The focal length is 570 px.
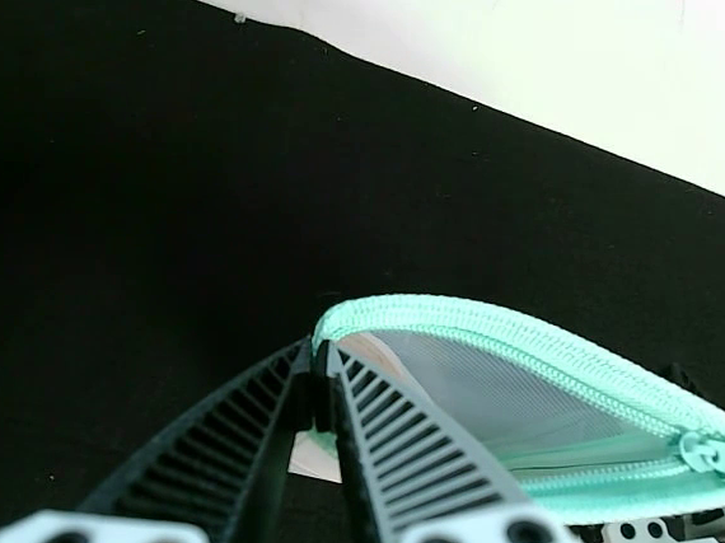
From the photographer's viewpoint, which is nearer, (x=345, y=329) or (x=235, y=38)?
(x=345, y=329)

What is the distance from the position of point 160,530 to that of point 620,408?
12.6 cm

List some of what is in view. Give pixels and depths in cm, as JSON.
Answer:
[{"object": "slider", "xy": [707, 457], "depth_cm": 14.8}]

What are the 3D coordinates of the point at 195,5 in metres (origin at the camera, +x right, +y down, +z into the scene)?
(-0.073, -0.116, 0.253)

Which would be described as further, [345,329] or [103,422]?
[103,422]

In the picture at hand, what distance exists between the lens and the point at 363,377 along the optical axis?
120 mm

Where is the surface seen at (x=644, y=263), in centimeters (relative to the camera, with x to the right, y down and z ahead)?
(13.2, -0.4, 26.9)

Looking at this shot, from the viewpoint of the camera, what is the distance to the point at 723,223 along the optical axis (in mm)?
271

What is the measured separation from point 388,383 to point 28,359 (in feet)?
0.604

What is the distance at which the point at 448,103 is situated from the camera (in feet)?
0.848

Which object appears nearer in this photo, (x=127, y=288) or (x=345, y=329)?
(x=345, y=329)

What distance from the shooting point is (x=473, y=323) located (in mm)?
154

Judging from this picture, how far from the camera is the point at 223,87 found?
0.814 feet

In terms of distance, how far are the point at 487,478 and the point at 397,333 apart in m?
0.068

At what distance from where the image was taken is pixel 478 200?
26.0 centimetres

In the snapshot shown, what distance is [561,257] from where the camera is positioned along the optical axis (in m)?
0.266

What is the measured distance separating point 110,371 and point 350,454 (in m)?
0.168

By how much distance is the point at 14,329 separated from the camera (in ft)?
0.770
